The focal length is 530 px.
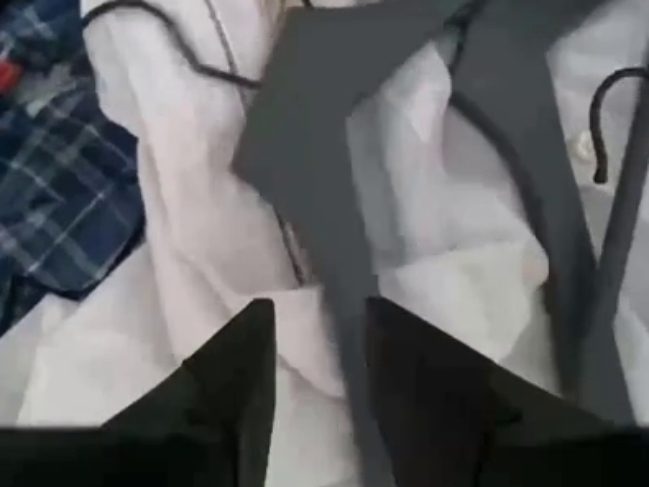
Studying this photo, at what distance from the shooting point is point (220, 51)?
7.99 inches

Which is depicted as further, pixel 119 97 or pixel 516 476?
pixel 119 97

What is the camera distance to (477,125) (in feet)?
0.791

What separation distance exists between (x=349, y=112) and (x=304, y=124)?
0.065ft

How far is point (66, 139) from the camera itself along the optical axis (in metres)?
0.278

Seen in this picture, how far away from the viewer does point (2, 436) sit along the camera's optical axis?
3.3 cm

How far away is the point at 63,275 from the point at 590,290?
23.9 cm

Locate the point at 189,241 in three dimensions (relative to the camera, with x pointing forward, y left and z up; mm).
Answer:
(187, 48, 1)

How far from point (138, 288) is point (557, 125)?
0.637ft

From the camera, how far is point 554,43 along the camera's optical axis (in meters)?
0.258

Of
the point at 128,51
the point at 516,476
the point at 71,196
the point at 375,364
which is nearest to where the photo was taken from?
the point at 516,476

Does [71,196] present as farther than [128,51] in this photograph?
Yes

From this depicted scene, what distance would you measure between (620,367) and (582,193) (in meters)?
0.073

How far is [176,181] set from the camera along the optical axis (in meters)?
0.189

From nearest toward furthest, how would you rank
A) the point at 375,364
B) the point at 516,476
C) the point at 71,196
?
the point at 516,476, the point at 375,364, the point at 71,196

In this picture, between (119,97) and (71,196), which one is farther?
(71,196)

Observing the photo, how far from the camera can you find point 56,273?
253mm

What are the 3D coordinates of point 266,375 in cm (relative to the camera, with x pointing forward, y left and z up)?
(7.9, 0.9, -2.0)

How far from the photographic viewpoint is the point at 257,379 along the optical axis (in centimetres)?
7.1

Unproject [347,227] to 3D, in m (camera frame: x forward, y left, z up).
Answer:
(0.204, -0.008, 0.006)

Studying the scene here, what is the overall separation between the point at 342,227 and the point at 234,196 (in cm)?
4.3

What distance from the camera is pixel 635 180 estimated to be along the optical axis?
0.758 ft

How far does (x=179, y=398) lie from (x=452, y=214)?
0.586ft
